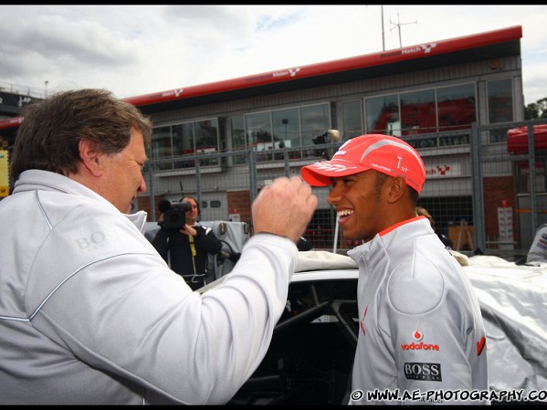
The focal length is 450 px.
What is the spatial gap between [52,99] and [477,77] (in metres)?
12.0

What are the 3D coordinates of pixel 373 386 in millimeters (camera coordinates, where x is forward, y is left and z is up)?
(1656, -368, -667)

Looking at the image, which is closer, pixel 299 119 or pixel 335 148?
pixel 335 148

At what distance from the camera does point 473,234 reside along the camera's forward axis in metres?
6.72

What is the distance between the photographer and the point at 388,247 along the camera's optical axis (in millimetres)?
1799

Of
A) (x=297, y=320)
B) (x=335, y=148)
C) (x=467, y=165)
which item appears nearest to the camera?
(x=297, y=320)

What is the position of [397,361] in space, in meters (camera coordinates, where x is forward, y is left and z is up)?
(1.52, -0.42, -0.52)

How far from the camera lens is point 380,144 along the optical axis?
1.97 metres

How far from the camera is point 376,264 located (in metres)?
1.84

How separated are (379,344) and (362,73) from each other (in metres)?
11.9

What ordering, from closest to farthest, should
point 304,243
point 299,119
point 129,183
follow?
point 129,183, point 304,243, point 299,119

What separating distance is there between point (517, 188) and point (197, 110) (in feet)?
36.8

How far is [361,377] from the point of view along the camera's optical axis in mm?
1729

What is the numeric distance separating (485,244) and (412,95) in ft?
23.6

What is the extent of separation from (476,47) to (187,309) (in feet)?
37.5

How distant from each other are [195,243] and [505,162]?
16.0 ft

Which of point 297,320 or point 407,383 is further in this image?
point 297,320

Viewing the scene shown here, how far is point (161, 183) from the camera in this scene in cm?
885

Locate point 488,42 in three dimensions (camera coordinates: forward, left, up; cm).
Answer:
(1031, -490, 371)

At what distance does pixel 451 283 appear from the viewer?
1.55 m

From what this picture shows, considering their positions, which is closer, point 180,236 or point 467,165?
point 180,236

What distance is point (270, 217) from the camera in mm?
1218

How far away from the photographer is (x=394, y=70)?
12.2m
